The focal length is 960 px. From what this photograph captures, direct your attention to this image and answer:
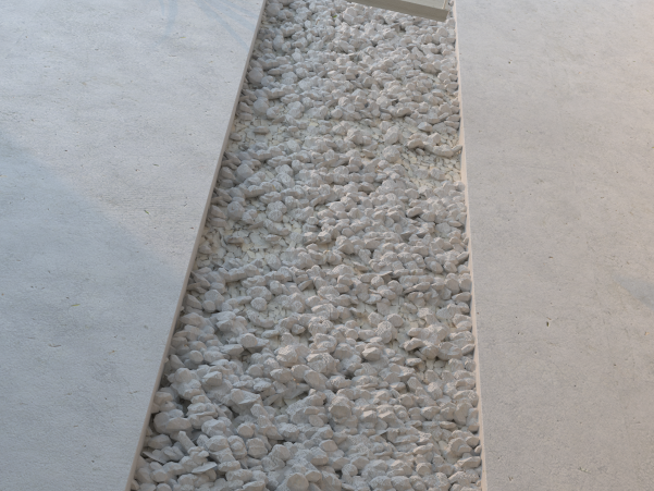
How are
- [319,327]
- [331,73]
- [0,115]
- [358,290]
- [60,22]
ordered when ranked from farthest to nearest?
[331,73] → [60,22] → [0,115] → [358,290] → [319,327]

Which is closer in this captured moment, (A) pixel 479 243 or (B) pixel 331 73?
(A) pixel 479 243

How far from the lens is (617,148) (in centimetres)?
379

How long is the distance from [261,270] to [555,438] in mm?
959

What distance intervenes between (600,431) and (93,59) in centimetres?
209

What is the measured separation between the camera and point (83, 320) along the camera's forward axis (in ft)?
7.79

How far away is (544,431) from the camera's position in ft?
8.12

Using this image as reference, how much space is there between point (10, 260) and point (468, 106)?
1.98m

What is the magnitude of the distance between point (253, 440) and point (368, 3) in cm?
183

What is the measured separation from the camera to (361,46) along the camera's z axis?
414cm

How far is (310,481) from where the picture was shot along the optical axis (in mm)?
2198

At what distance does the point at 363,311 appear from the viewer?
2798 millimetres

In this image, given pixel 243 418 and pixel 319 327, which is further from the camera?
pixel 319 327

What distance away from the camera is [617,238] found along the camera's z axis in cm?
328

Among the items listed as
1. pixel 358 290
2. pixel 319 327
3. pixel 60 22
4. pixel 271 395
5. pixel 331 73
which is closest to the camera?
pixel 271 395

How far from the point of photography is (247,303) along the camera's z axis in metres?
2.73

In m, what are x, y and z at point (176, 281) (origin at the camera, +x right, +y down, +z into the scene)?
(-0.40, 0.10, 2.57)

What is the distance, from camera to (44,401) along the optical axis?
2.14 meters

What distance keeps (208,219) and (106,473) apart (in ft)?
3.71

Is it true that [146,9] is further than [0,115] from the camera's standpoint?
Yes

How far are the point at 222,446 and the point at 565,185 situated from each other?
1825 millimetres

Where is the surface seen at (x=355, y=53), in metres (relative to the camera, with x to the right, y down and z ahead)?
(0.11, -0.76, 4.03)

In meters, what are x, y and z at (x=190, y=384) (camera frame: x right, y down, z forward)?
(-0.34, 0.34, 2.34)
